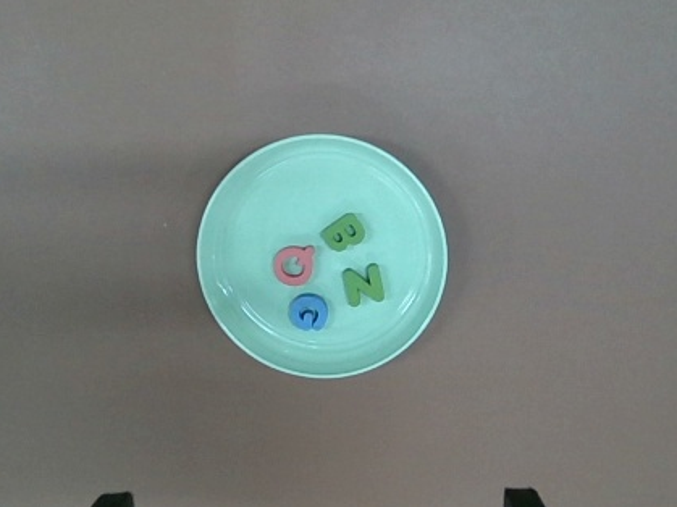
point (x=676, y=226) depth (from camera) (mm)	496
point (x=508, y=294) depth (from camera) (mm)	517
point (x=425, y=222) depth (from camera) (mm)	494
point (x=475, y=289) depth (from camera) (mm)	517
